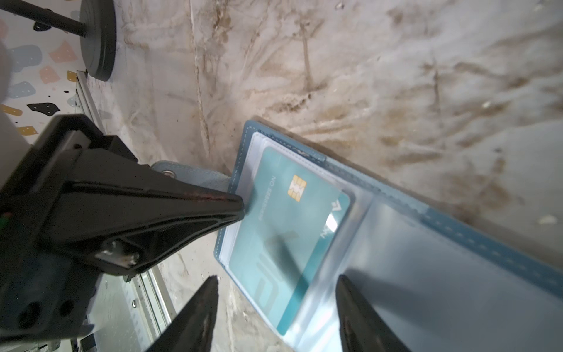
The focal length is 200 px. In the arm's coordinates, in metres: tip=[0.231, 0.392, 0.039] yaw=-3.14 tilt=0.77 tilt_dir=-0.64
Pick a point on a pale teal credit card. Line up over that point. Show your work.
Pale teal credit card: at (296, 207)
Spot straight below the gripper: (291, 277)
Error right in the image ≈ 0.002 m
Error up in the image ≈ 0.035 m
Image right, in the arm's axes = (cos(yaw), sin(yaw)) = (cos(-3.14), sin(-3.14)) = (-1.000, -0.002)
Image up, in the arm's axes = (-sin(yaw), cos(yaw)) = (0.002, -1.000)
Move = error right × image right + error up × image up = 0.002 × (-1.000, -0.002) + 0.035 × (0.002, -1.000) = (-0.002, -0.035) m
New position = tip + move = (0.231, 0.392) + (-0.002, -0.035) = (0.229, 0.357) m
Length of the move = √((-0.002)² + (-0.035)²) = 0.035 m
Lined up to begin with (within 0.02 m)? 0.035 ≥ 0.02, so no
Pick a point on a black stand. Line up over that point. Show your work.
Black stand: at (94, 28)
Spot straight below the gripper: (291, 277)
Error right in the image ≈ -0.300 m
Error up in the image ≈ 0.222 m
Image right, in the arm's axes = (cos(yaw), sin(yaw)) = (cos(-3.14), sin(-3.14)) = (-1.000, -0.002)
Image up, in the arm's axes = (-sin(yaw), cos(yaw)) = (0.002, -1.000)
Move = error right × image right + error up × image up = -0.300 × (-1.000, -0.002) + 0.222 × (0.002, -1.000) = (0.300, -0.221) m
New position = tip + move = (0.231, 0.392) + (0.300, -0.221) = (0.531, 0.171) m
Length of the move = √(0.300² + (-0.221)²) = 0.373 m
Lined up to begin with (within 0.02 m)? 0.373 ≥ 0.02, so no
